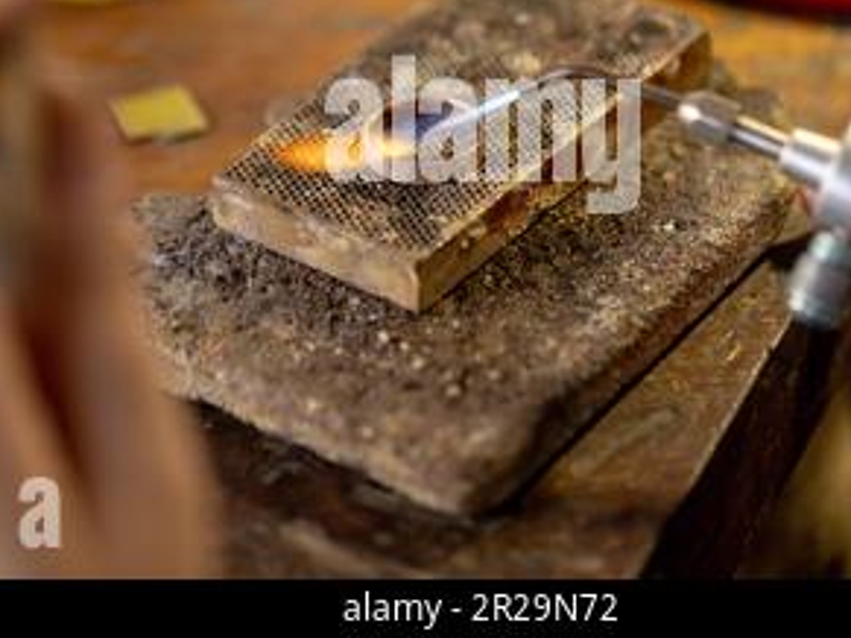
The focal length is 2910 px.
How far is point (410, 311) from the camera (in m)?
0.50
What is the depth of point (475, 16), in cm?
55.9
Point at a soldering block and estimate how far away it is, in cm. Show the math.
Location: (501, 317)
Edges: (214, 405), (770, 112)
Size in the image = sqrt((770 - 214)^2 + (405 - 112)^2) = 628 px
Real size: about 10.9 cm
Depth = focal length * real size / size in the image = 2910 * 10.9 / 628 = 50.5 cm
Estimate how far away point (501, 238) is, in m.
0.52
